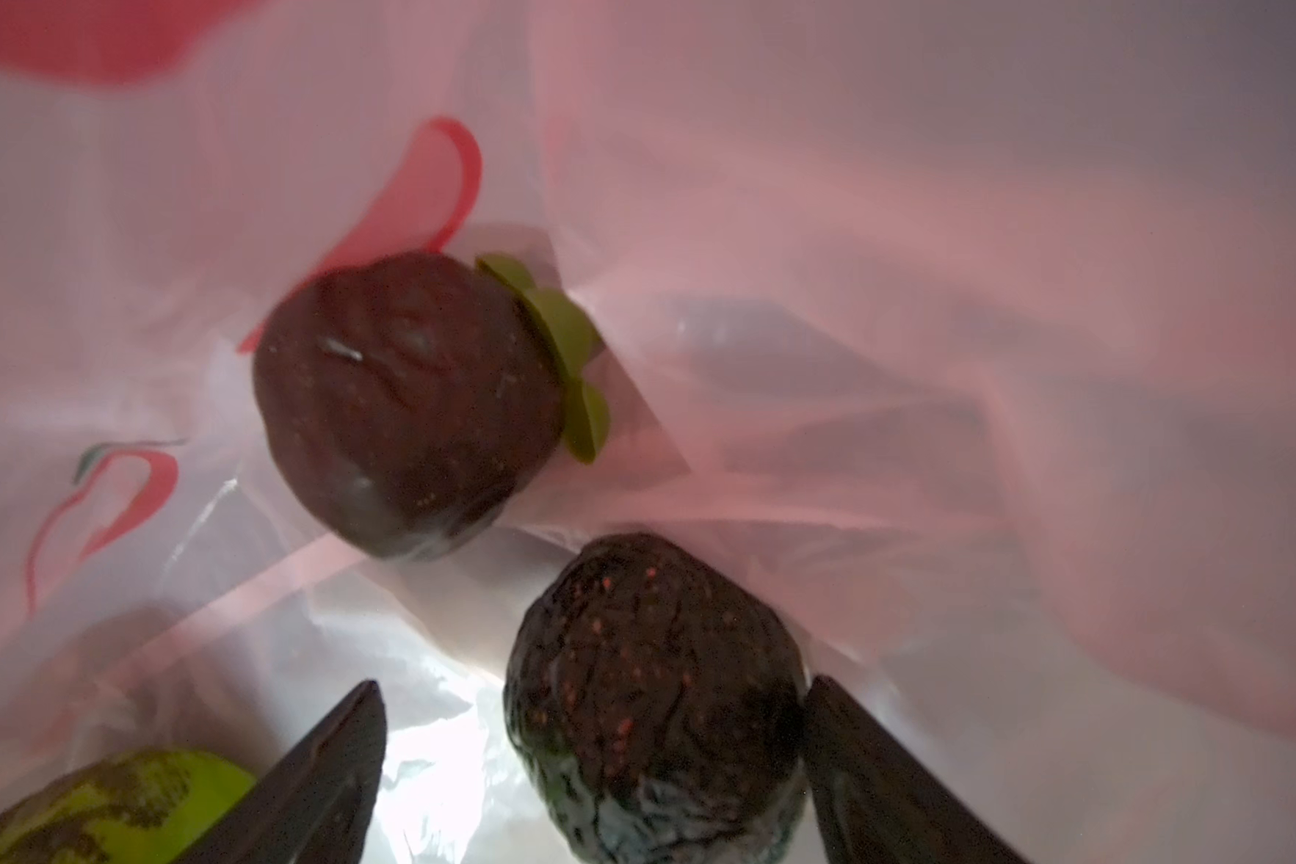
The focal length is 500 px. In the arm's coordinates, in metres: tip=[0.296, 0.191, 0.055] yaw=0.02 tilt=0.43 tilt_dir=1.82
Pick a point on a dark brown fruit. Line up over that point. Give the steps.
Dark brown fruit: at (406, 380)
Spot straight below the gripper: (581, 710)
Gap right in the image ≈ -0.032 m
Gap up in the image ≈ 0.059 m
Image right, in the arm's axes = (cos(yaw), sin(yaw)) = (cos(0.02), sin(0.02)) = (1.000, 0.020)
Image up, in the arm's axes = (-sin(yaw), cos(yaw)) = (-0.020, 1.000)
Move = gap right * image right + gap up * image up = -0.032 * (1.000, 0.020) + 0.059 * (-0.020, 1.000) = (-0.033, 0.058) m
New position = tip + move = (0.296, 0.191) + (-0.033, 0.058) = (0.263, 0.249) m
Length of the move = sqrt((-0.033)^2 + 0.058^2) = 0.067 m
Lined up before the move (within 0.02 m)? 0.067 >= 0.02, so no
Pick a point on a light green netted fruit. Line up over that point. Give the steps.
Light green netted fruit: at (117, 818)
Spot straight below the gripper: (581, 710)
Gap right in the image ≈ -0.106 m
Gap up in the image ≈ -0.033 m
Image right, in the arm's axes = (cos(yaw), sin(yaw)) = (cos(0.02), sin(0.02)) = (1.000, 0.020)
Image up, in the arm's axes = (-sin(yaw), cos(yaw)) = (-0.020, 1.000)
Move = gap right * image right + gap up * image up = -0.106 * (1.000, 0.020) + (-0.033) * (-0.020, 1.000) = (-0.105, -0.035) m
New position = tip + move = (0.296, 0.191) + (-0.105, -0.035) = (0.191, 0.156) m
Length of the move = sqrt((-0.105)^2 + (-0.035)^2) = 0.111 m
Lined up before the move (within 0.02 m)? 0.111 >= 0.02, so no
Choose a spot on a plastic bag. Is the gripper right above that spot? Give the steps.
Plastic bag: at (915, 236)
Spot straight below the gripper: (581, 710)
Gap right in the image ≈ 0.081 m
Gap up in the image ≈ 0.094 m
Image right, in the arm's axes = (cos(yaw), sin(yaw)) = (cos(0.02), sin(0.02)) = (1.000, 0.020)
Image up, in the arm's axes = (-sin(yaw), cos(yaw)) = (-0.020, 1.000)
Move = gap right * image right + gap up * image up = 0.081 * (1.000, 0.020) + 0.094 * (-0.020, 1.000) = (0.079, 0.096) m
New position = tip + move = (0.296, 0.191) + (0.079, 0.096) = (0.375, 0.287) m
Length of the move = sqrt(0.079^2 + 0.096^2) = 0.124 m
Lined up (within 0.02 m)? 0.124 >= 0.02, so no
